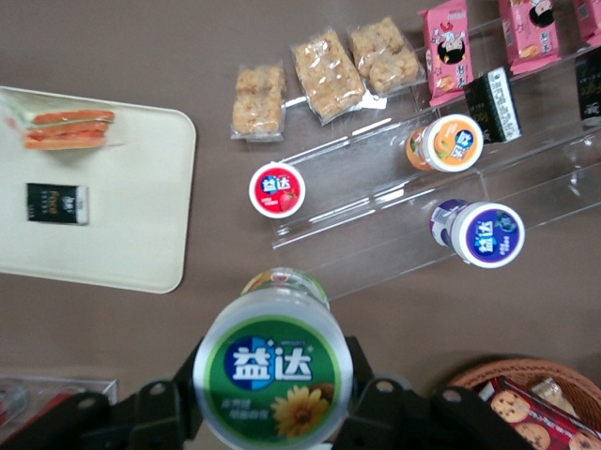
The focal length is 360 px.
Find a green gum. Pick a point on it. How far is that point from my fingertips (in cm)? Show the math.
Where the fingertips would meet: at (282, 349), depth ~ 15.5 cm
Green gum: at (274, 378), depth ~ 11.9 cm
Forward = object depth - fingertip depth = 11.9 - 15.5 = -3.6 cm
Right of the fingertips ~ 0.0 cm
Down from the fingertips ~ -0.3 cm
Straight-line distance = sqrt(forward**2 + right**2 + down**2) = sqrt((-3.6)**2 + 0.0**2 + (-0.3)**2) = 3.6 cm
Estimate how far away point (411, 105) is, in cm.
50.2
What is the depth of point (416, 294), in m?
0.543
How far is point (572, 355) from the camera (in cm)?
55.4
